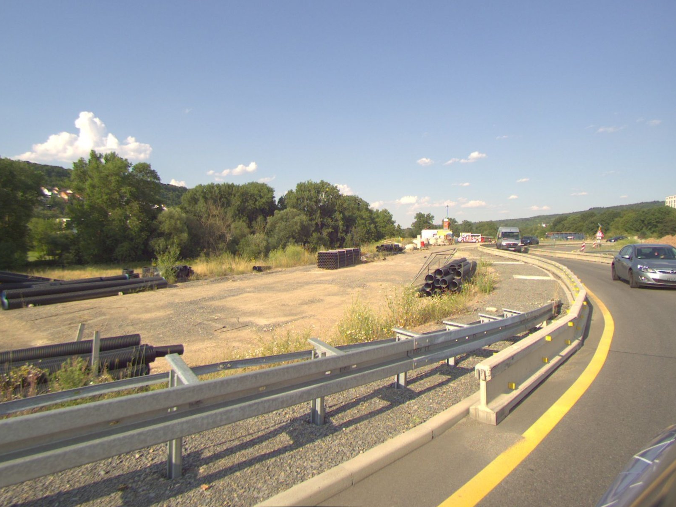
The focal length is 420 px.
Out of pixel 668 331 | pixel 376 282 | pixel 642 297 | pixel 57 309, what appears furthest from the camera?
pixel 376 282

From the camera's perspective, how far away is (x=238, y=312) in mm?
12967

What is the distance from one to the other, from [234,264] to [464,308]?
17.5 m

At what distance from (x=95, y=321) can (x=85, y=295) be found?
4.82 metres

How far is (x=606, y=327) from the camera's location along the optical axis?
8386 mm

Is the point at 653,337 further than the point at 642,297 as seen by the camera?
No

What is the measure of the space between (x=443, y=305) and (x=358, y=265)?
59.8 feet

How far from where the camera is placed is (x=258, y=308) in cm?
1350

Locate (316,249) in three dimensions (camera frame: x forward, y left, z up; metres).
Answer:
(32.16, 1.73, 0.32)

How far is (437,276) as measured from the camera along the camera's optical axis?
51.0ft

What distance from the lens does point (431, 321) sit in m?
9.63

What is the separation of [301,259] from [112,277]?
14.1 metres

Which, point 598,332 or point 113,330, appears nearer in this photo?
point 598,332

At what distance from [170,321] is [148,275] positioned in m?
9.93

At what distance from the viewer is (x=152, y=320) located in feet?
39.0

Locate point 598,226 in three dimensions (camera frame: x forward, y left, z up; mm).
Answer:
(64877, -38530, 3842)

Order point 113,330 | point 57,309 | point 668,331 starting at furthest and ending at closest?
1. point 57,309
2. point 113,330
3. point 668,331

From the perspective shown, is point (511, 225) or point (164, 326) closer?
point (164, 326)

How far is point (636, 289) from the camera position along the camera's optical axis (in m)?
14.0

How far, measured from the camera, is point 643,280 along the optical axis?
48.7 ft

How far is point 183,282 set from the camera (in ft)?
64.6

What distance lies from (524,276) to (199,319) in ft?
43.6

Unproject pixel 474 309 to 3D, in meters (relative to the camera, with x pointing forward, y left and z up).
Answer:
(10.95, -3.46, -1.37)
